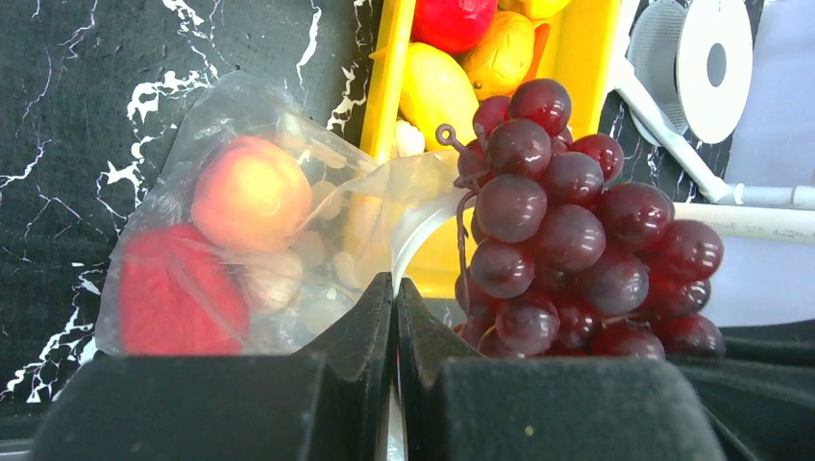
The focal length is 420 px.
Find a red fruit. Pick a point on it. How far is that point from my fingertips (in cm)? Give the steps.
Where the fingertips would meet: pixel (393, 284), depth ~ 14.9 cm
Red fruit: pixel (182, 306), depth ~ 25.4 cm
Forward = object depth - fingertip depth = 25.4 - 14.9 = 10.5 cm
Right of the fingertips ~ -13.2 cm
Down from the fingertips ~ 2.7 cm
Straight-line distance = sqrt(forward**2 + right**2 + down**2) = sqrt(10.5**2 + (-13.2)**2 + 2.7**2) = 17.1 cm
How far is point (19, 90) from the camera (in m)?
0.240
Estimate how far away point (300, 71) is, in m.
0.323
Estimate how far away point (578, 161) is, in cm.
14.4
